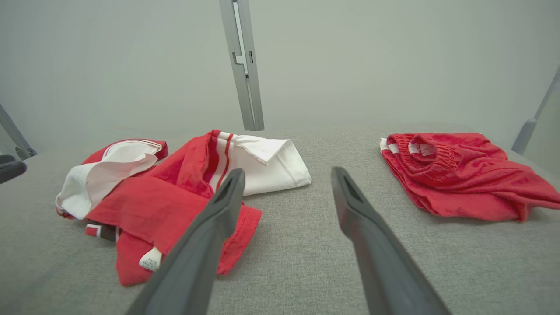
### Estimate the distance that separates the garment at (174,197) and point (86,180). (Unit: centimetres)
~11.2 cm

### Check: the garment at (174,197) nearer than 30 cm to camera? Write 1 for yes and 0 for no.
1

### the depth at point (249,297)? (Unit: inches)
~7.2 in

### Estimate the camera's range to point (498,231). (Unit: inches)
~8.3 in

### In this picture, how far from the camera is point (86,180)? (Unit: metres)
~0.227 m

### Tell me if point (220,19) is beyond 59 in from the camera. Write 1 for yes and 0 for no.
0

